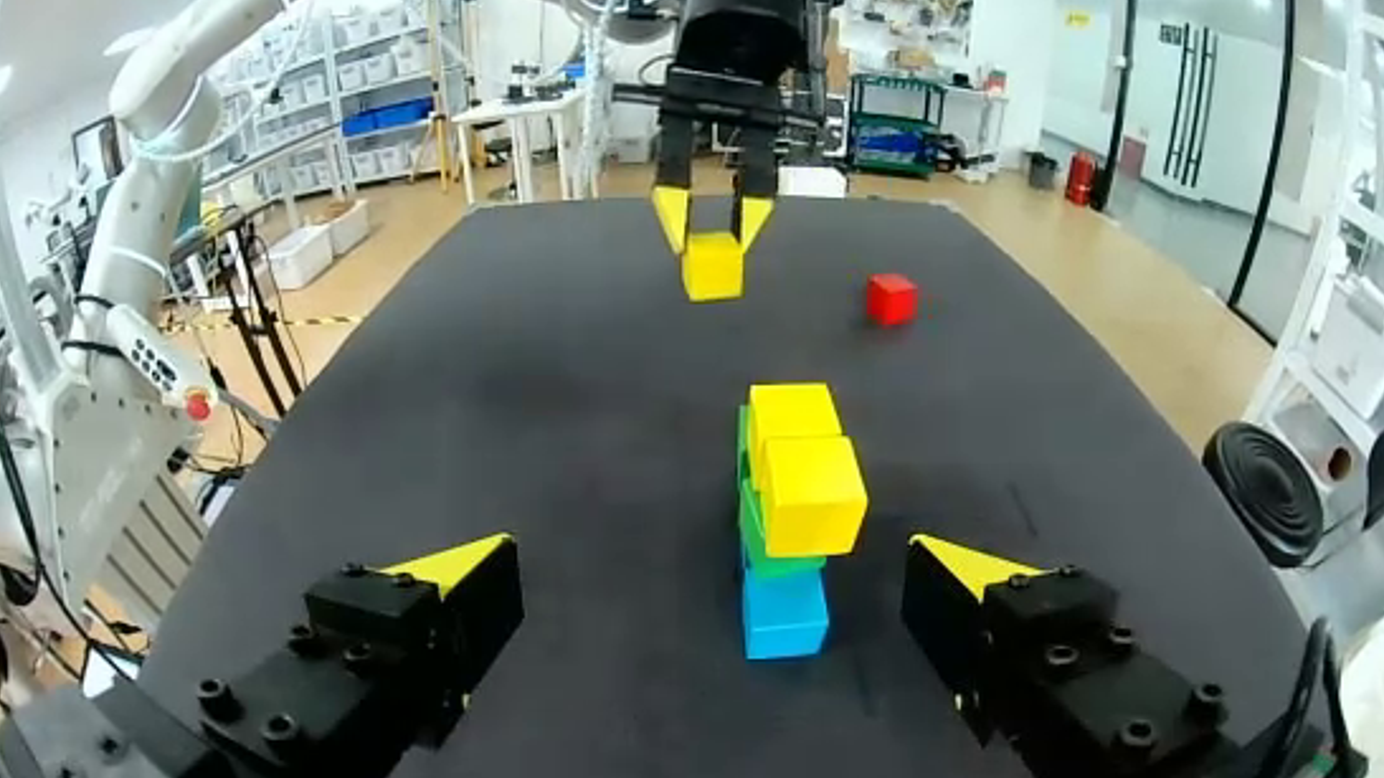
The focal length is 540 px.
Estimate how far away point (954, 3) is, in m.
3.596
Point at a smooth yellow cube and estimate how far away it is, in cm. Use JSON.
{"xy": [784, 411], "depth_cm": 19.6}
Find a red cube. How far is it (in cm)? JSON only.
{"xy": [893, 297], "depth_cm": 41.6}
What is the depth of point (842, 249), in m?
0.554
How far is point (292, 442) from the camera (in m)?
0.280
